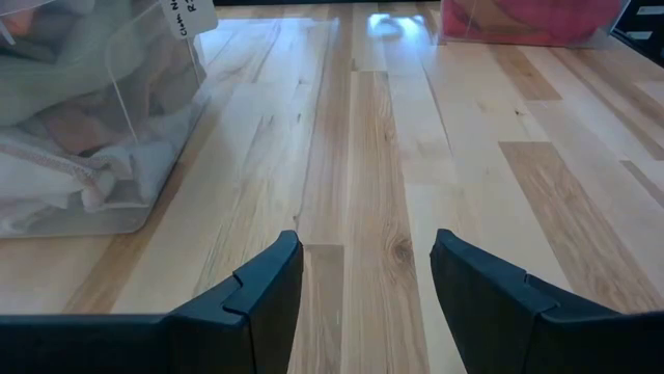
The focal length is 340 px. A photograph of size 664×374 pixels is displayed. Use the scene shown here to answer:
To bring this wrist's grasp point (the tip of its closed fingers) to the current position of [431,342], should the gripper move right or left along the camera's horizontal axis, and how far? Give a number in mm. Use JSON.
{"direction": "right", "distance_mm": 35}

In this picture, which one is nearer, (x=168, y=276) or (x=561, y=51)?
(x=168, y=276)

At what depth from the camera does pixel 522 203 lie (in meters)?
0.212

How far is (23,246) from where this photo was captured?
201 mm

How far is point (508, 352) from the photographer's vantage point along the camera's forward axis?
66 mm

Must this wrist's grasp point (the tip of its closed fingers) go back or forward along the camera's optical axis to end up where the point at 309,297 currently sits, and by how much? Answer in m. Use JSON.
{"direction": "forward", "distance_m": 0.065}

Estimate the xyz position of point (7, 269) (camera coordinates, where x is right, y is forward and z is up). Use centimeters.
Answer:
(-18.8, 19.1, -4.5)

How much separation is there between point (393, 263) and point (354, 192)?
58 mm

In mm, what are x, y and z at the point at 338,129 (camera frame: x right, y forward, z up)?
(3, 273, 50)

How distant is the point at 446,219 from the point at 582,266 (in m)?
0.074

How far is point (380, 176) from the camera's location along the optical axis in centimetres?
23.4

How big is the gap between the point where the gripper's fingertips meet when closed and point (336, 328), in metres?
0.072

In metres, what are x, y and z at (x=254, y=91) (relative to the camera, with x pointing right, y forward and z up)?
(-0.076, 0.319, 0.094)

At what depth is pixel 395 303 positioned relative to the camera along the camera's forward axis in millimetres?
169

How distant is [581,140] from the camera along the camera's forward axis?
0.251m

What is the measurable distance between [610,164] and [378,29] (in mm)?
290

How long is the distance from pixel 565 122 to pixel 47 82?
35.0 centimetres

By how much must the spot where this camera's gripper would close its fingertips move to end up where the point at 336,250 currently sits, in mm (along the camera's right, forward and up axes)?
(-9, 84, -16)

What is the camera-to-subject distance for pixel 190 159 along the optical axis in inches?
10.02

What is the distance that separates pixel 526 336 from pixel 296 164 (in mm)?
201

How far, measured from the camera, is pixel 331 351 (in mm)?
155

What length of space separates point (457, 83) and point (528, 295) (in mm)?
288

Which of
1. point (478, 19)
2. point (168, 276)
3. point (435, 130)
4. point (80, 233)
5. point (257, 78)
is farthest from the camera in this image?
point (478, 19)

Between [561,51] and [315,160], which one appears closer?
[315,160]

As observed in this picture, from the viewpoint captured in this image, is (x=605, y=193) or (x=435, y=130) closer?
(x=605, y=193)

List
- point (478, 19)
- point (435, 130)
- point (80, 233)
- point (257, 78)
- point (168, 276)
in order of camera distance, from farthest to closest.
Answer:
point (478, 19) > point (257, 78) > point (435, 130) > point (80, 233) > point (168, 276)

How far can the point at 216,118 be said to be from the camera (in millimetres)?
291
